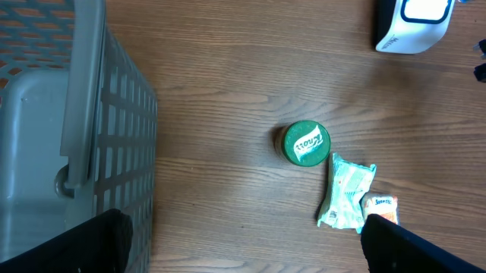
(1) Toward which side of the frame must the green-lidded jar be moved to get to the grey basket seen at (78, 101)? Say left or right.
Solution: Left
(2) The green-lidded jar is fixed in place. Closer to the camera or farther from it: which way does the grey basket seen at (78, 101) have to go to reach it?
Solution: Farther
